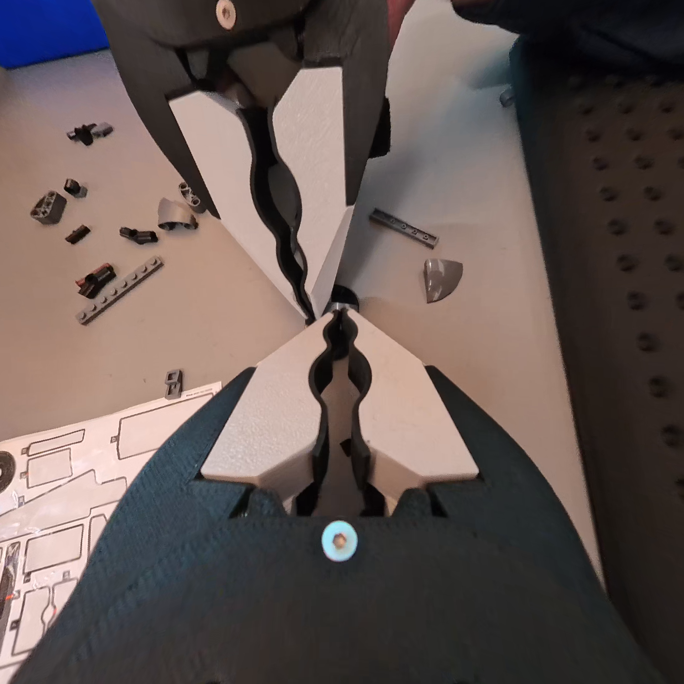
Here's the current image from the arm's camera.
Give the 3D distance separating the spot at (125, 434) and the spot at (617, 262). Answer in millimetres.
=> About 287 millimetres.
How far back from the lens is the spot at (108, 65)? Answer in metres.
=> About 0.259 metres.
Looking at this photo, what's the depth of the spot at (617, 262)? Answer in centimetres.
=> About 15.1 centimetres.
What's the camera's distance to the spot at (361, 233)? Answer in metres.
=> About 0.192 metres.
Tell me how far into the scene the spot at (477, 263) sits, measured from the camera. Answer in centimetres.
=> About 18.0 centimetres.
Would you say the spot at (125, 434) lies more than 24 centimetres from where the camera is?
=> No.
